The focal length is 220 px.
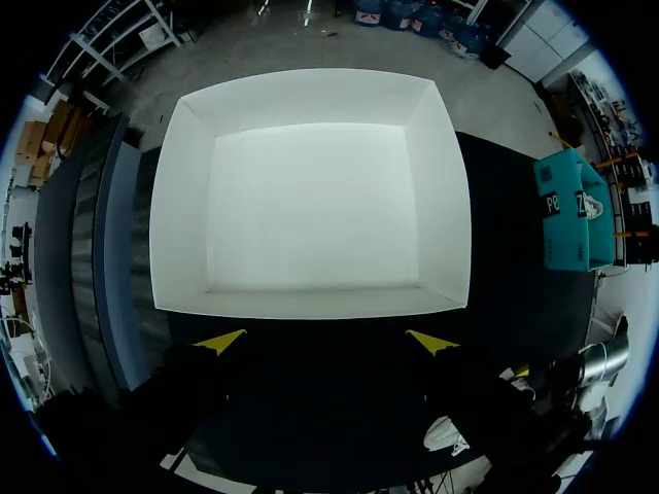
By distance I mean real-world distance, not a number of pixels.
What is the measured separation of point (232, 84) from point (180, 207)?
0.195 meters

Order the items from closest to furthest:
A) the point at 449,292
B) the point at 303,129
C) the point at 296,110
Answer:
the point at 449,292 < the point at 296,110 < the point at 303,129

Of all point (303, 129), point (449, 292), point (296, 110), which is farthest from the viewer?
point (303, 129)

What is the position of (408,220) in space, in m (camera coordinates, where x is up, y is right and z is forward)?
(0.054, 0.136, 0.347)

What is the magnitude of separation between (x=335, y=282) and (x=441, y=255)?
169mm

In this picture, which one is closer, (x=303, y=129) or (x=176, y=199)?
(x=176, y=199)

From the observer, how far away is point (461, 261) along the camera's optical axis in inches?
8.65

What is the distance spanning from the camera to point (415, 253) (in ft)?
1.138

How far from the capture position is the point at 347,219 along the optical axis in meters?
0.347

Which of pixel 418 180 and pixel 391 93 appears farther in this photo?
pixel 418 180

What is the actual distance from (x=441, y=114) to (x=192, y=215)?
0.397 meters

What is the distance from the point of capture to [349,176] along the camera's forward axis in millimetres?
347

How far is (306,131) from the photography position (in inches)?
13.62

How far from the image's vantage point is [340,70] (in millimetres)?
211

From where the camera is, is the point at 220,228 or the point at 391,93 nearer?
the point at 391,93

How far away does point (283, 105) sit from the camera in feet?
0.940

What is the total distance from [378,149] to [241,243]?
28.7 centimetres

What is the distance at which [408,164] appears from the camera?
34.7 centimetres

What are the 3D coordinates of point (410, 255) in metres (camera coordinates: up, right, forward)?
(-0.005, 0.139, 0.347)

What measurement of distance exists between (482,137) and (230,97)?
51.3 cm

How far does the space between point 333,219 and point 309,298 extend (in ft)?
0.433

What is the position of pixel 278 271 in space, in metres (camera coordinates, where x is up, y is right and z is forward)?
(-0.030, -0.079, 0.346)

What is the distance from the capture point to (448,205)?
0.245 m
